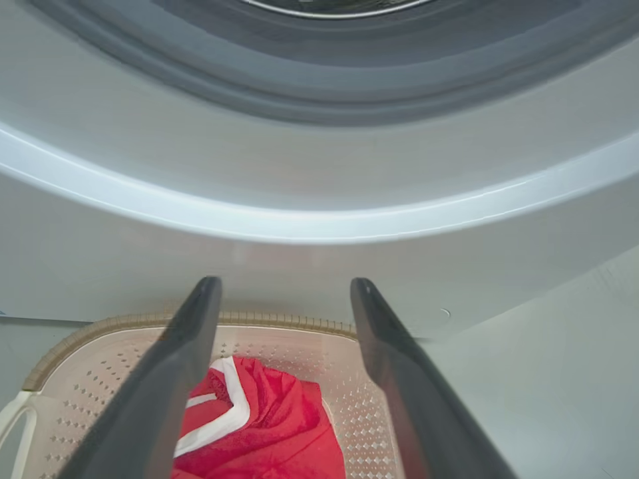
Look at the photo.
Measured from the camera, pixel <277, 32> is 13.7 centimetres away.
From the lens, pixel <367, 96> is about 16.3 centimetres away.
The straight-line distance between pixel <268, 50> and pixel <430, 47> is 6.8 centimetres.
